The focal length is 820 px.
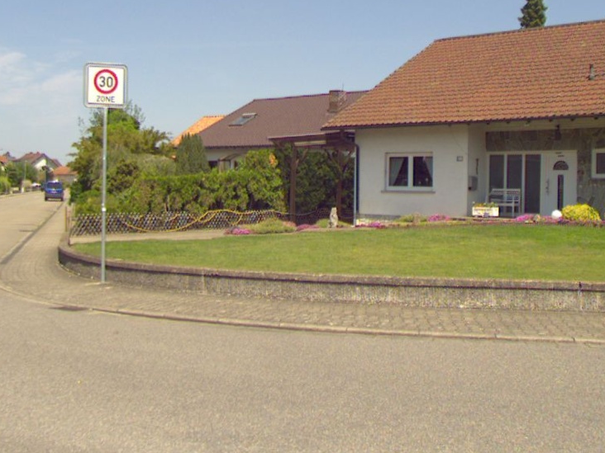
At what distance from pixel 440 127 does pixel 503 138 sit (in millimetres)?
2081

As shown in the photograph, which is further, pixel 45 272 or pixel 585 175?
pixel 585 175

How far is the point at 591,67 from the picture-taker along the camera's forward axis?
2659cm

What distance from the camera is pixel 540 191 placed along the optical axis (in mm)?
27144

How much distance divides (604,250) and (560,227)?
13.2 feet

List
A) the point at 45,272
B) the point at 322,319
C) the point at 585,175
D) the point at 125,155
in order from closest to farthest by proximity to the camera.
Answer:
the point at 322,319, the point at 45,272, the point at 585,175, the point at 125,155

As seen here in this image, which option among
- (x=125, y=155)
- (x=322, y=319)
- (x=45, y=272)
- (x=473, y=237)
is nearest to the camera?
(x=322, y=319)

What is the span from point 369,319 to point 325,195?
82.6 feet

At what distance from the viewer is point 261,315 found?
9.68m

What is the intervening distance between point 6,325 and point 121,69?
5130mm

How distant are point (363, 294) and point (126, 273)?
4.06 metres

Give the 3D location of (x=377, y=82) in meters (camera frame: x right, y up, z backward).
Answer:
(2.95, 5.50, -32.31)

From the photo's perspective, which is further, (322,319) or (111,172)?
(111,172)

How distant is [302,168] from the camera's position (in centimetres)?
3328

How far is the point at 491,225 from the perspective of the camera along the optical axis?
74.4 ft

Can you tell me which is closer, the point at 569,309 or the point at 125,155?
the point at 569,309

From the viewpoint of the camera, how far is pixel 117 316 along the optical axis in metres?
9.81

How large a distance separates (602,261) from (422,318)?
8234 mm

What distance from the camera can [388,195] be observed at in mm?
29270

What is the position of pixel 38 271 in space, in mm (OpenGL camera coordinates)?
(-4748, -766, -14617)

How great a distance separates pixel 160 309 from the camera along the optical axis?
1013cm

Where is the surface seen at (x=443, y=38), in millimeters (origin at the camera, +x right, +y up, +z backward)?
(6040, 7820, -35270)

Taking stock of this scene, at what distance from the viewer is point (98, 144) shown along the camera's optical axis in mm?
49474
